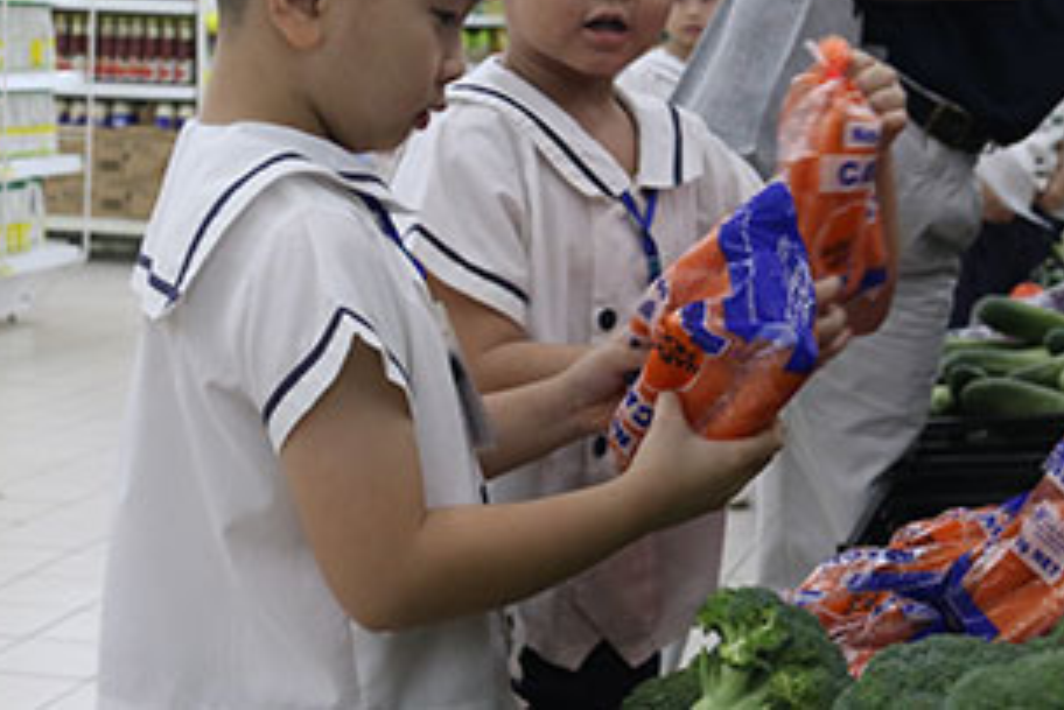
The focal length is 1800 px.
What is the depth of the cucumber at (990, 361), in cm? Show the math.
Opposite edges: (945, 355), (1050, 359)
Actual size ~ 17.4 cm
Apparent size = sqrt((1050 - 945)**2 + (359 - 355)**2) = 105 px
Depth = focal length * actual size / apparent size = 1800 * 17.4 / 105 = 298.3 cm
